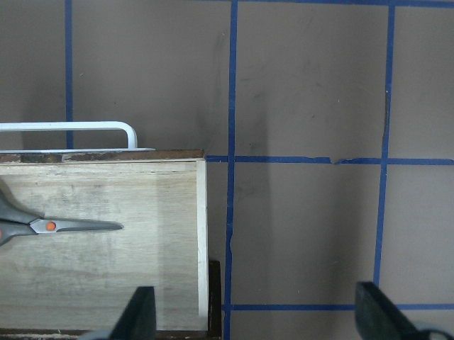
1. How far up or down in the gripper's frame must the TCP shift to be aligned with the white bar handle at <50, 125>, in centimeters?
It's 9.0 centimeters up in the gripper's frame.
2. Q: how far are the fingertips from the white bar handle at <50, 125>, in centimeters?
I estimate 33.7 centimeters.
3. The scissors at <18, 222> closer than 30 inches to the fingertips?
yes
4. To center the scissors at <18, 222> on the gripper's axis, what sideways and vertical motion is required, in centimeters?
It's 26.1 centimeters left and 2.4 centimeters down in the gripper's frame.
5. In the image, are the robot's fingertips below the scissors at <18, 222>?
Yes.
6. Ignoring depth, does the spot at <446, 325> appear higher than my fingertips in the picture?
No.
